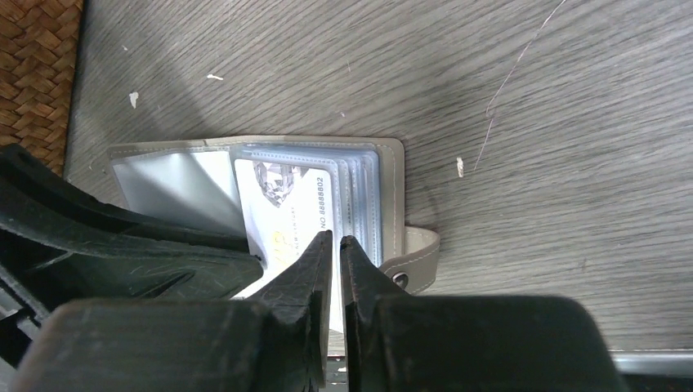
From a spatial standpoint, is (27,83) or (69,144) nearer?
(27,83)

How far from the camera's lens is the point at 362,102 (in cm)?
14.8

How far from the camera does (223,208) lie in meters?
0.191

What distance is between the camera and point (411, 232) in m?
0.161

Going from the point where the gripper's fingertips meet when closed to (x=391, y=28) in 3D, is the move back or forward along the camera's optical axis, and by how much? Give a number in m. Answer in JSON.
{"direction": "back", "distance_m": 0.018}

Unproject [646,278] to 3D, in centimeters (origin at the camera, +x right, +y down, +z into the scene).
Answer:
(11.2, 2.9, 12.9)

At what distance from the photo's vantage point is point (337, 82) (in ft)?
0.487

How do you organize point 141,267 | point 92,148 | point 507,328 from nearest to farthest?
point 507,328
point 141,267
point 92,148

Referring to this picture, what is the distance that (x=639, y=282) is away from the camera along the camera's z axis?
0.131 metres

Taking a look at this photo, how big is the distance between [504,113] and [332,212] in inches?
3.05

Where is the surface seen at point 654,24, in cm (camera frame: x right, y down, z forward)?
(9.1, -5.1, 10.2)

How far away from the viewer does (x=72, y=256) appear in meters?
0.140

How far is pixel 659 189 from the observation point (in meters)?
0.117

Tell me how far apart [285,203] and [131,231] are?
7.1 cm

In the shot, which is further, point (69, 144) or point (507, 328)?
point (69, 144)

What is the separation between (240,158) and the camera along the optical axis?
17.2 centimetres

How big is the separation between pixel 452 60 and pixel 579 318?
114mm

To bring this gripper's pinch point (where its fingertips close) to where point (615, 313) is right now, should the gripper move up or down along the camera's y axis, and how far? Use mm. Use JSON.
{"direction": "down", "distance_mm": 27}

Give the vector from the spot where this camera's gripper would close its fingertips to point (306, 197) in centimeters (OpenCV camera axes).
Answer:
(-1.3, -1.9, 0.8)

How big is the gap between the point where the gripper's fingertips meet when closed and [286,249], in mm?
37

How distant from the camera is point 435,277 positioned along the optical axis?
156 millimetres

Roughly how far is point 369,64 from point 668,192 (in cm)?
11.3

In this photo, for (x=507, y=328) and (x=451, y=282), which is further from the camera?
(x=451, y=282)

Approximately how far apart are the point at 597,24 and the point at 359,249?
0.336 ft

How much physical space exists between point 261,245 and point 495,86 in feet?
0.425

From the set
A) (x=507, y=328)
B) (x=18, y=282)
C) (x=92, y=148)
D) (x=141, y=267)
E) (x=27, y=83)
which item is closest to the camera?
(x=507, y=328)

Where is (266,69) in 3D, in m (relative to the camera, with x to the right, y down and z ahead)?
(-0.035, -0.060, 0.160)
